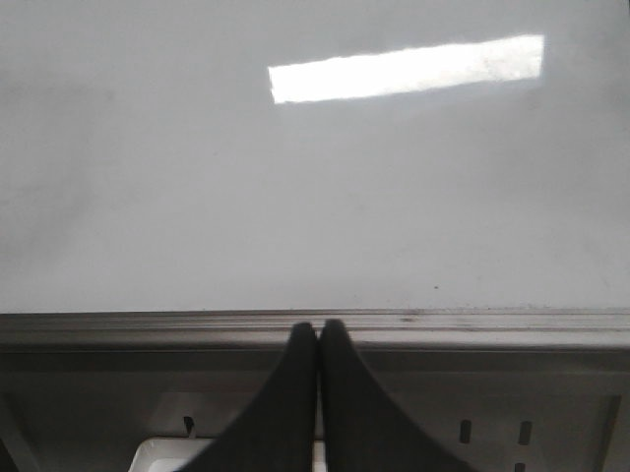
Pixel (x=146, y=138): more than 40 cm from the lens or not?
no

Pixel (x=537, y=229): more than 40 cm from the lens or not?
no

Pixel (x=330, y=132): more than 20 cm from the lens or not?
yes

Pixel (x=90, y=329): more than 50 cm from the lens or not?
no

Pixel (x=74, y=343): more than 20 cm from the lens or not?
yes

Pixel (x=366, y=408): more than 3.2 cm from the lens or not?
yes

